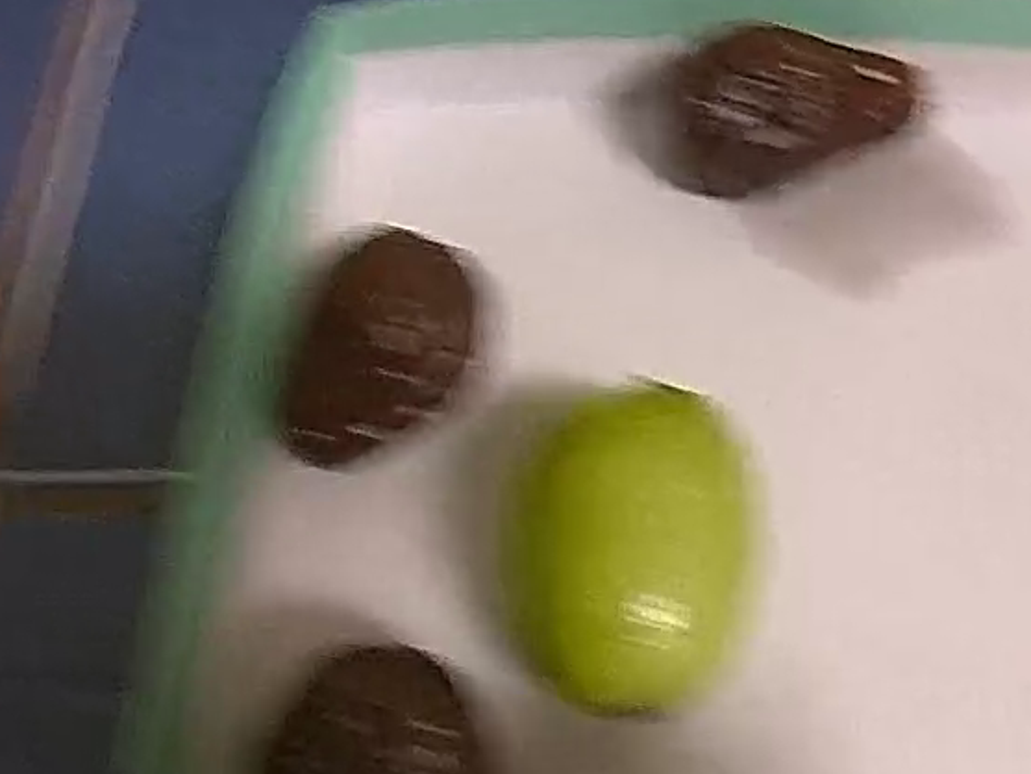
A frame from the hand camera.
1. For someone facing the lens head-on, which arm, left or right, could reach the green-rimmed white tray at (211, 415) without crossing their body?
right
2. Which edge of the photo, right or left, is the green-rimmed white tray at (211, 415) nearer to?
left
